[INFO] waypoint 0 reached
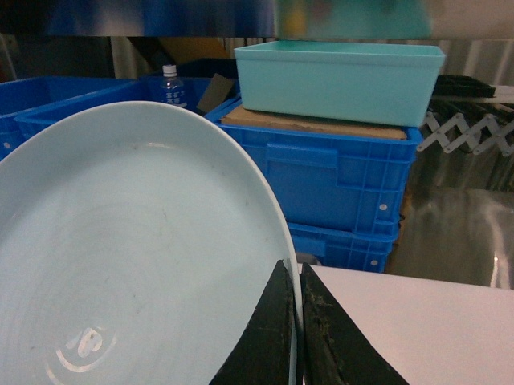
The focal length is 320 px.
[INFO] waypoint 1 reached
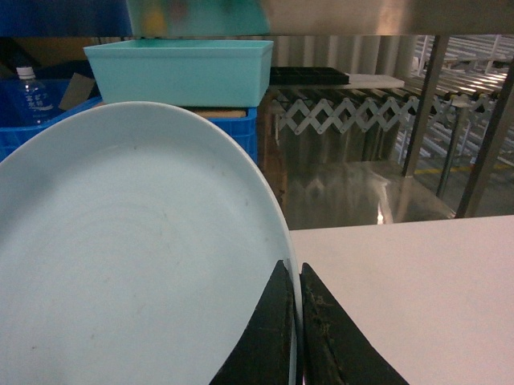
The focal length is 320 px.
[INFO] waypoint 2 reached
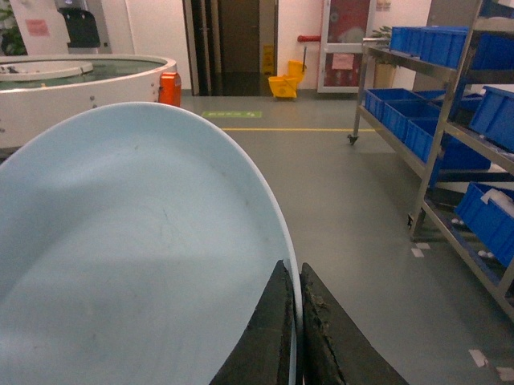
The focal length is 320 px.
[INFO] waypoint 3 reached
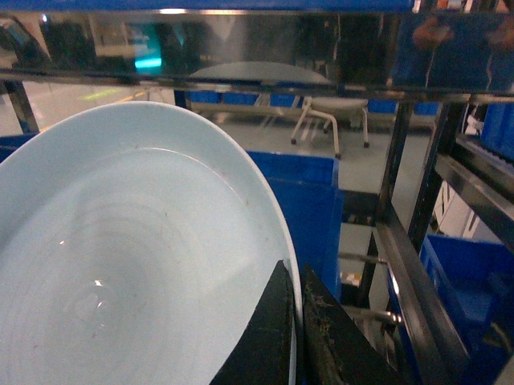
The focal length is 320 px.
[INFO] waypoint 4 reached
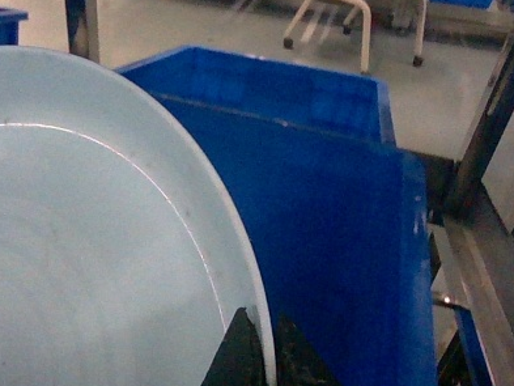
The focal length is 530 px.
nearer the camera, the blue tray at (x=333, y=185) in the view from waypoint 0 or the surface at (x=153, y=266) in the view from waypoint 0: the surface at (x=153, y=266) in the view from waypoint 0
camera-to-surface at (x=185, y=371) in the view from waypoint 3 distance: 10.8 cm
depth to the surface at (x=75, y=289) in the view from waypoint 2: 13.3 cm
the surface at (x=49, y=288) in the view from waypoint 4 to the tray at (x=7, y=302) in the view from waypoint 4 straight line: 1.1 cm
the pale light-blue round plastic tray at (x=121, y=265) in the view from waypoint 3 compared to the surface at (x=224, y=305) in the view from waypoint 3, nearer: the surface at (x=224, y=305) in the view from waypoint 3
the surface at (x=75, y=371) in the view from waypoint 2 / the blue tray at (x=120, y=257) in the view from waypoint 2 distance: 4.3 cm
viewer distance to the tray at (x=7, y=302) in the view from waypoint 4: 12.2 cm
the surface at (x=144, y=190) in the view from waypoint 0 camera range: 13.6 cm
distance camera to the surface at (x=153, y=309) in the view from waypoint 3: 12.0 cm
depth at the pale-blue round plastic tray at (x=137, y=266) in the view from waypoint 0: 12.8 cm
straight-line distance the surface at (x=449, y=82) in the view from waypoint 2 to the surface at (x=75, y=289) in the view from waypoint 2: 175.8 cm
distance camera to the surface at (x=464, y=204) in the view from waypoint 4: 82.7 cm
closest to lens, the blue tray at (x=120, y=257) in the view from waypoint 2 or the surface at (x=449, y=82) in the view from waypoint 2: the blue tray at (x=120, y=257) in the view from waypoint 2
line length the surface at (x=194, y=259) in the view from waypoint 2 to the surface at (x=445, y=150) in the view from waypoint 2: 186.6 cm
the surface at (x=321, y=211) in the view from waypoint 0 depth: 52.0 cm
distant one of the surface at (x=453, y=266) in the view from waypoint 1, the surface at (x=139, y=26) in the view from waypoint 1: the surface at (x=139, y=26) in the view from waypoint 1
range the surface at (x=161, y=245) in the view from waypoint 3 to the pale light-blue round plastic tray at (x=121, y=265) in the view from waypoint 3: 2.0 cm
